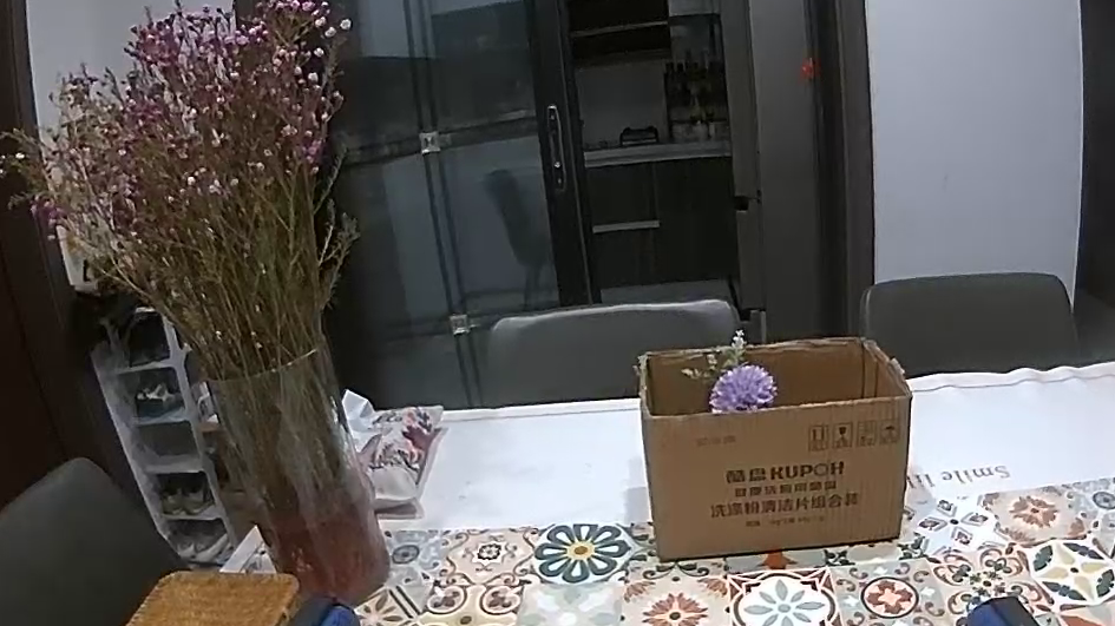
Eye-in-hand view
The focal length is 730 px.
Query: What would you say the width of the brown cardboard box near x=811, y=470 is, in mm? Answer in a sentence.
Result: The brown cardboard box near x=811, y=470 measures 230mm across.
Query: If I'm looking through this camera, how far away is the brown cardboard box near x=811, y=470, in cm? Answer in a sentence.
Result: The estimated depth of the brown cardboard box near x=811, y=470 from the camera is 61.9cm.
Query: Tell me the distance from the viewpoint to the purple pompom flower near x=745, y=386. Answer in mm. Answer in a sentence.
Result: The depth of the purple pompom flower near x=745, y=386 is 656mm.
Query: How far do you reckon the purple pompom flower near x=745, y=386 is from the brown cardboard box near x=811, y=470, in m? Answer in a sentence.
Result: A straight line from the purple pompom flower near x=745, y=386 to the brown cardboard box near x=811, y=470 would be 0.099m long.
